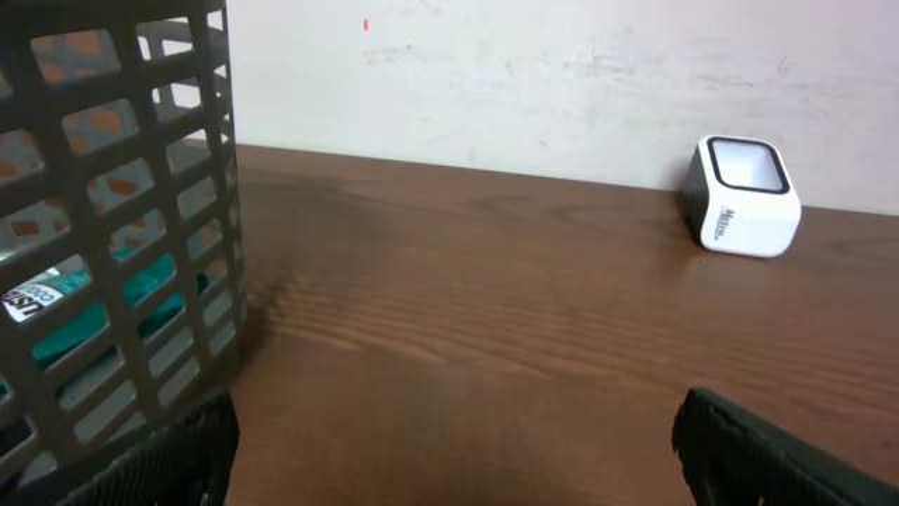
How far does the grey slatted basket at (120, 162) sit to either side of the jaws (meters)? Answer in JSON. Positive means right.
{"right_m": -0.120}
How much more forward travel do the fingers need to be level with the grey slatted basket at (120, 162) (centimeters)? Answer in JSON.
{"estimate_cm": 9.0}
